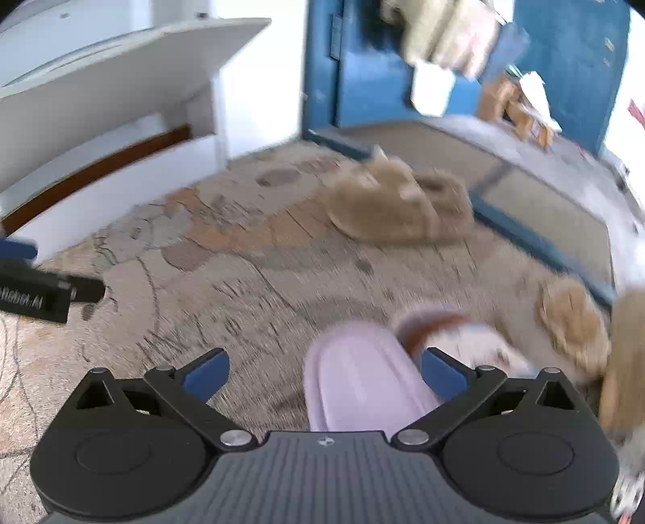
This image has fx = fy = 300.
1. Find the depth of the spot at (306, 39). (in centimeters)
I'd say 50.8 centimeters.
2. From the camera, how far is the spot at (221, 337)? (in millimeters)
292 millimeters from the camera.
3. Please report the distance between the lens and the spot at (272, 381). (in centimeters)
26.5 centimeters, roughly.
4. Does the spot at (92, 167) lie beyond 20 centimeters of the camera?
yes
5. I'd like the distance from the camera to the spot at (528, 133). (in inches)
Close to 48.9 inches.
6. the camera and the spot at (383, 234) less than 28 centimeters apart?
no
